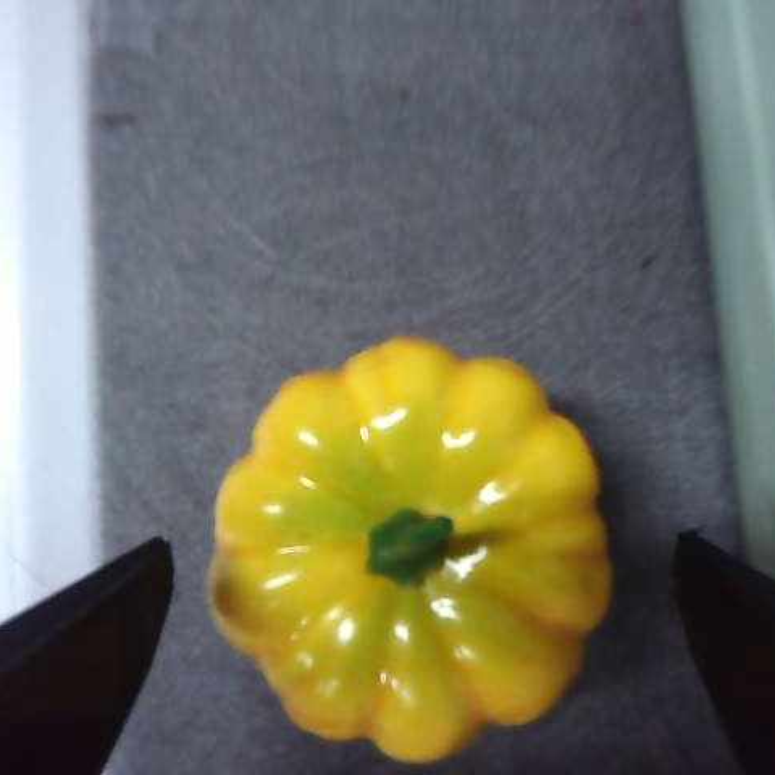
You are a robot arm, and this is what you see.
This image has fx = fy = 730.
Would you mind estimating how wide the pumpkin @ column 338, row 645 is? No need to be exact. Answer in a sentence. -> The estimated width of the pumpkin @ column 338, row 645 is 7 cm.
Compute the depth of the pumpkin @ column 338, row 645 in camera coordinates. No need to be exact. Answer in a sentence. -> From the viewpoint of this photo, the pumpkin @ column 338, row 645 is 12 cm away.
